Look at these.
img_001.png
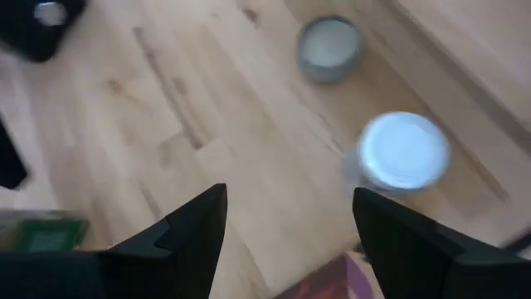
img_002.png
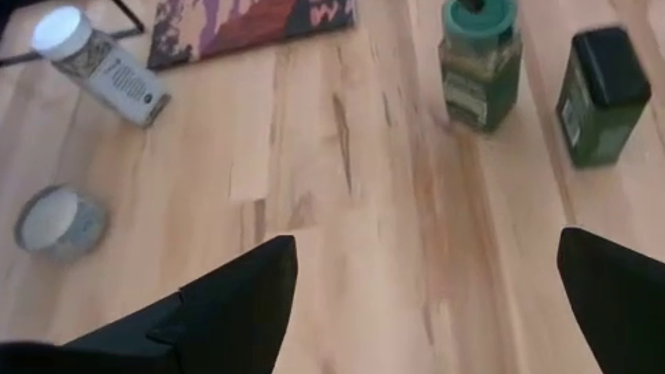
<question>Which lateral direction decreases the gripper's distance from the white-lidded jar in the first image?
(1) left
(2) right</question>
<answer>(2)</answer>
